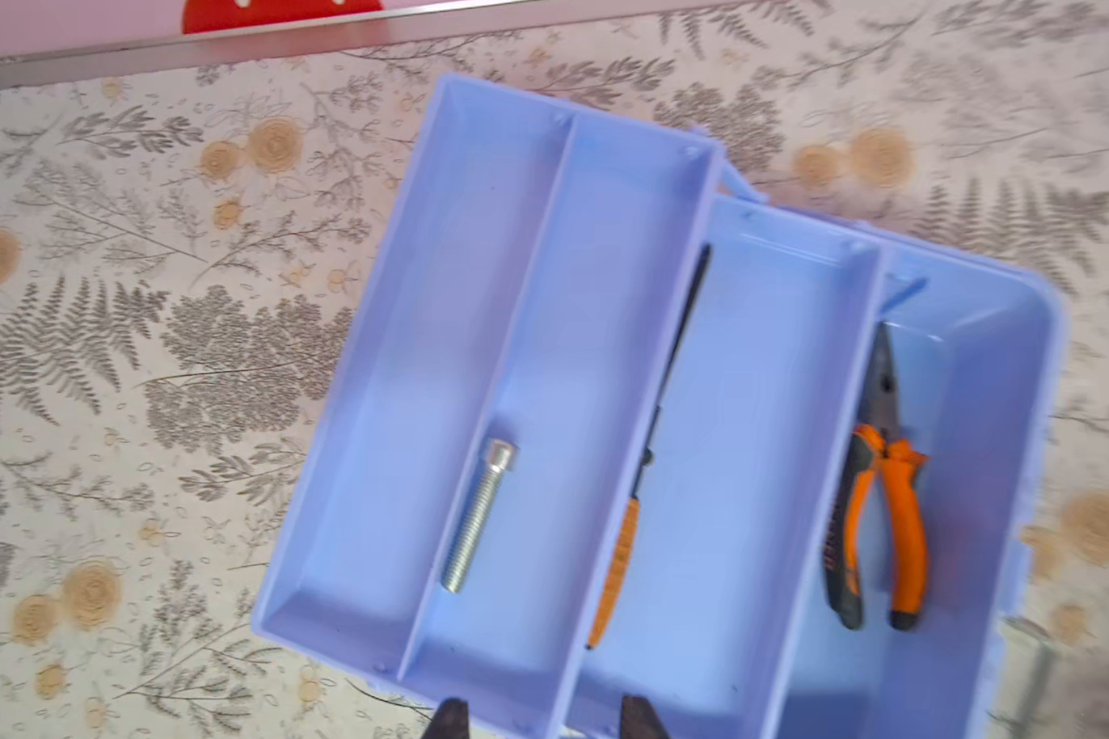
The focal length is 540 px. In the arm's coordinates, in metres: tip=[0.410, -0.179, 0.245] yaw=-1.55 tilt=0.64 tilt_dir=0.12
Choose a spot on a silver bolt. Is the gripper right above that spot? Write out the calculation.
Silver bolt: pixel (477, 516)
Spot straight below the gripper: (562, 608)
Offset right in the image ≈ -0.033 m
Offset up in the image ≈ 0.034 m
Image right, in the arm's axes = (cos(yaw), sin(yaw)) = (cos(-1.55), sin(-1.55)) = (0.021, -1.000)
Image up, in the arm's axes = (-sin(yaw), cos(yaw)) = (1.000, 0.021)
Move = offset right × image right + offset up × image up = -0.033 × (0.021, -1.000) + 0.034 × (1.000, 0.021) = (0.033, 0.034) m
New position = tip + move = (0.410, -0.179) + (0.033, 0.034) = (0.443, -0.145) m
Length of the move = √(0.033² + 0.034²) = 0.047 m
Lined up (within 0.02 m)? 0.047 ≥ 0.02, so no
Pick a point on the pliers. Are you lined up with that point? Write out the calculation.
Pliers: pixel (909, 520)
Spot straight below the gripper: (562, 608)
Offset right in the image ≈ 0.188 m
Offset up in the image ≈ 0.031 m
Image right, in the arm's axes = (cos(yaw), sin(yaw)) = (cos(-1.55), sin(-1.55)) = (0.021, -1.000)
Image up, in the arm's axes = (-sin(yaw), cos(yaw)) = (1.000, 0.021)
Move = offset right × image right + offset up × image up = 0.188 × (0.021, -1.000) + 0.031 × (1.000, 0.021) = (0.035, -0.187) m
New position = tip + move = (0.410, -0.179) + (0.035, -0.187) = (0.445, -0.366) m
Length of the move = √(0.035² + (-0.187)²) = 0.190 m
Lined up (within 0.02 m)? 0.190 ≥ 0.02, so no
